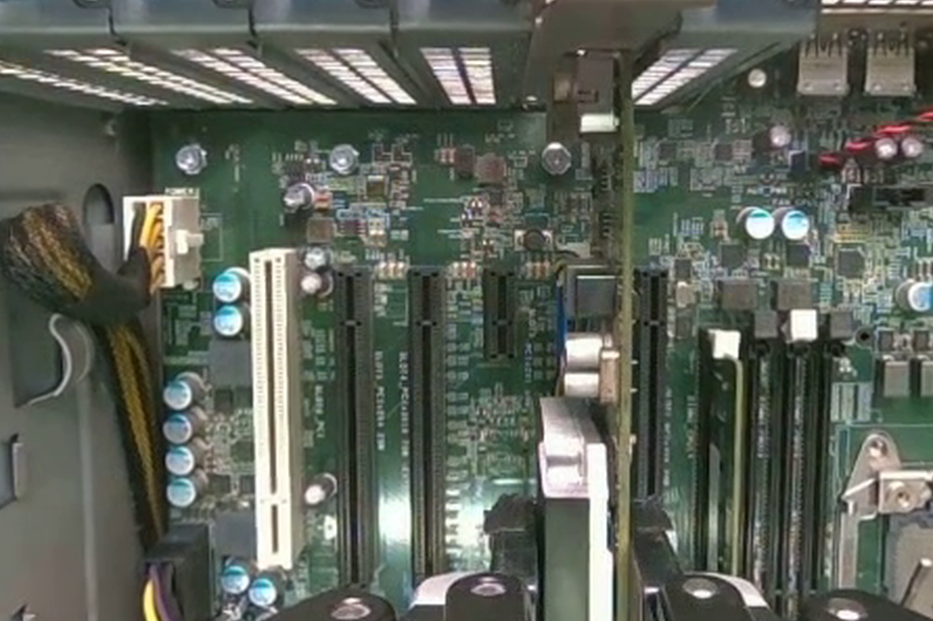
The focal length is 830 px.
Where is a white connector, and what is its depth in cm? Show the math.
Pixel: (275, 268)
Edges: (274, 249), (281, 567)
Apparent span = sqrt((281 - 274)**2 + (567 - 249)**2) = 318 px
Actual span ~ 8.6 cm
Distance = focal length * actual span / apparent span = 830 * 8.6 / 318 = 22.4 cm
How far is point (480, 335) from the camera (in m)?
0.232
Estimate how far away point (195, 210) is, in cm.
22.2
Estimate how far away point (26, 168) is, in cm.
17.9
